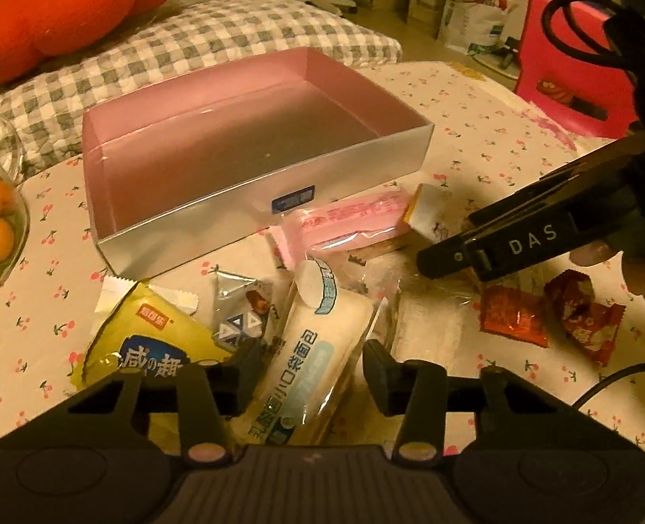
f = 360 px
Out of the white bread packet at <310, 352> and point <30, 274>, the one further from the camera is point <30, 274>.
The 3D distance between point <42, 318> and the white bread packet at <310, 352> comes to 0.187 m.
Between point <565, 374> and point <30, 274>, the distance is 0.382 m.
The depth of point <603, 252> is 0.132 m.
In camera coordinates, point <433, 338> has a depth of 0.176 m.
Seen from the camera, point <565, 374> lies at a depth of 0.178 m.
